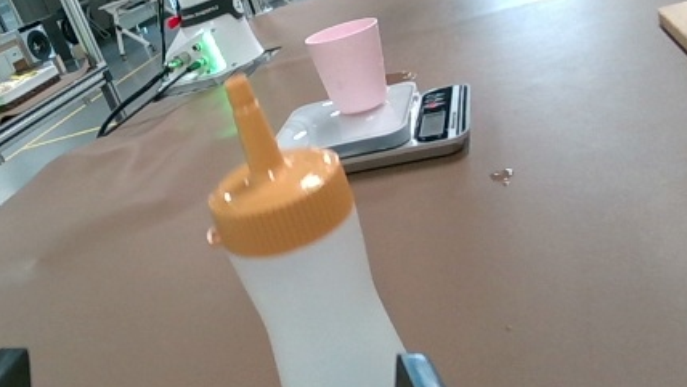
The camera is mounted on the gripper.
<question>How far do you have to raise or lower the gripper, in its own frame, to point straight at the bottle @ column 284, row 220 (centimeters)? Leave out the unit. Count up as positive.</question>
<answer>2.5</answer>
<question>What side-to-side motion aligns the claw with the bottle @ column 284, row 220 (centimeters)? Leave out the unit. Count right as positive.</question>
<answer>2.0</answer>
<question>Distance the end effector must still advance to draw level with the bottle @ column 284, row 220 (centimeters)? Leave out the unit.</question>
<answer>5.5</answer>
